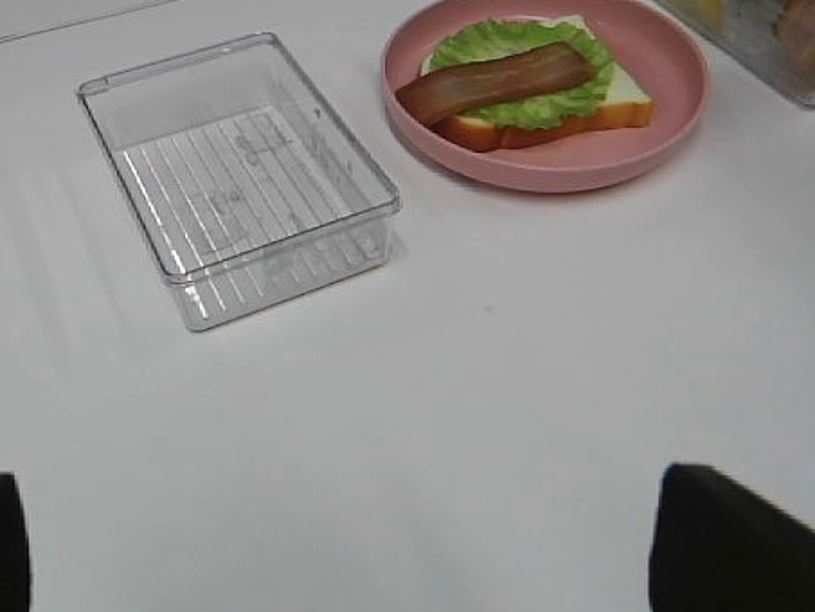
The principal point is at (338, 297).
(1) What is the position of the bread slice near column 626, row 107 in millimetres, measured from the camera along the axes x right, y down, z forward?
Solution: (182, -120, 562)
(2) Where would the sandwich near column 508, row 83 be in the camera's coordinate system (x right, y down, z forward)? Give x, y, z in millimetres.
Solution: (108, -135, 562)
